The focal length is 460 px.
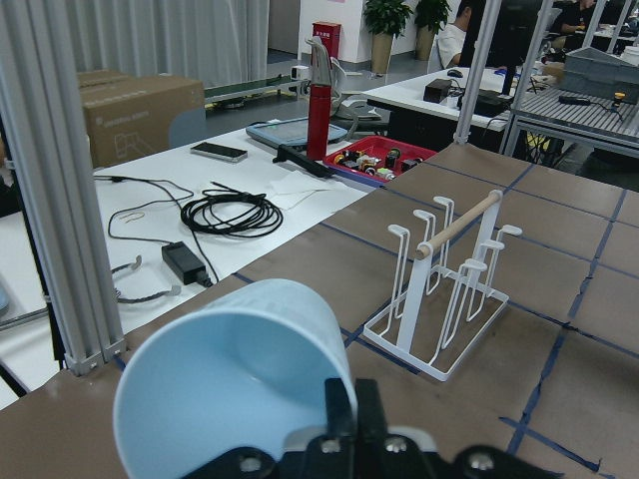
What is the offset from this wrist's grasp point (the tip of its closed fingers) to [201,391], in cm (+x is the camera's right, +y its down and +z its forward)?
(-6.2, 0.4, 3.0)

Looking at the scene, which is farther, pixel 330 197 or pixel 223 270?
pixel 330 197

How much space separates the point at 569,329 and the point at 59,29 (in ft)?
2.465

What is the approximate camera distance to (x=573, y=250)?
35.84 inches

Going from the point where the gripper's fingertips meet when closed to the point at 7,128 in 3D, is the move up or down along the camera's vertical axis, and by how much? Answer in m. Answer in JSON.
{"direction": "up", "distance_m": 0.157}

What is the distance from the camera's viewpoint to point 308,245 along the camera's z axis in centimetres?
85.6

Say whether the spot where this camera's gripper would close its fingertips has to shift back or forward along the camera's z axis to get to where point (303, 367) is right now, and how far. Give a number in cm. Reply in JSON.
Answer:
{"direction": "forward", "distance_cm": 5.6}

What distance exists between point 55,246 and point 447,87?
6.615 ft

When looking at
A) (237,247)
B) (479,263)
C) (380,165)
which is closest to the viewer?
(479,263)

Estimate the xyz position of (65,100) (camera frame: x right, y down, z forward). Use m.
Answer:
(-0.236, -0.130, 0.426)

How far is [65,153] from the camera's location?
44.2cm

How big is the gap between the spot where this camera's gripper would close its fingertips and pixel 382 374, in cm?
46.1

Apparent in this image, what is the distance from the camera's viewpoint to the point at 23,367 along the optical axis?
657 mm

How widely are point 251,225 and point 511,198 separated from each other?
2.032 ft

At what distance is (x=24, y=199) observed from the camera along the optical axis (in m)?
0.448

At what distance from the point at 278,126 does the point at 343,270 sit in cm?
91.8

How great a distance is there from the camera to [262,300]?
16.7 cm

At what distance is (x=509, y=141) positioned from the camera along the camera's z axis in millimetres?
1863

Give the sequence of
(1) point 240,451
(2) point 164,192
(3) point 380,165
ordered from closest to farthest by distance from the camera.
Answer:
(1) point 240,451
(2) point 164,192
(3) point 380,165

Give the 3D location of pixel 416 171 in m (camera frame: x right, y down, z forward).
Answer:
(0.247, -0.183, 1.206)

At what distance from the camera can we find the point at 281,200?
1.168 meters

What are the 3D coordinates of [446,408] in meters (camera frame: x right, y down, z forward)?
(0.151, 0.203, 0.562)

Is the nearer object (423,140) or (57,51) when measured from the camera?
(57,51)

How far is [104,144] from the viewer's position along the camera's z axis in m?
2.661

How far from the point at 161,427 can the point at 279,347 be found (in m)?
0.066

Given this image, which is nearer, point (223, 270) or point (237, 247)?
point (223, 270)

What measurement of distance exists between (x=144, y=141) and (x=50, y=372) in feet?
8.175
